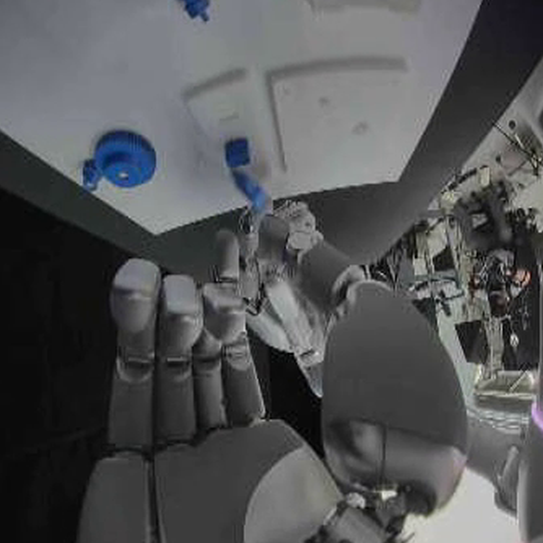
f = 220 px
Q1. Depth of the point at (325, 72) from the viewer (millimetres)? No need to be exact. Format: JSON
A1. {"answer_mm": 140}

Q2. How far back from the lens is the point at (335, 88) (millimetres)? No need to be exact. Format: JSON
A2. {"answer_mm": 151}

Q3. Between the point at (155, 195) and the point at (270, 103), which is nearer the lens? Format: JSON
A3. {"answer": "point at (270, 103)"}

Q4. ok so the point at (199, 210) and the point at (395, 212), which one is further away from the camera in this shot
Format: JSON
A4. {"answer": "point at (395, 212)"}

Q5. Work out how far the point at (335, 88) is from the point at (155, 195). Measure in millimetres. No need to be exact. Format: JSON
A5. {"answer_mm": 232}

